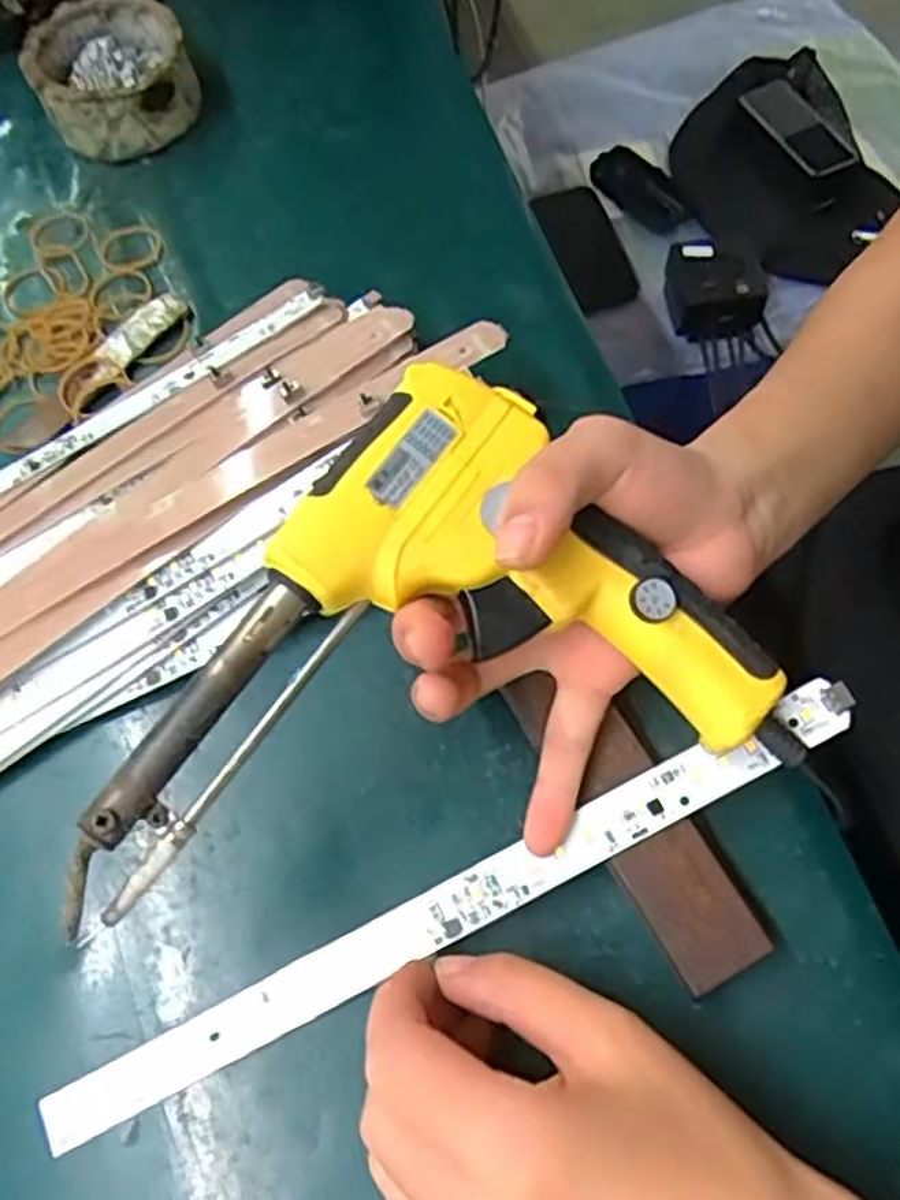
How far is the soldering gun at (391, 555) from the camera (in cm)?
25.2
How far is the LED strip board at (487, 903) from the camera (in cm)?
27.1
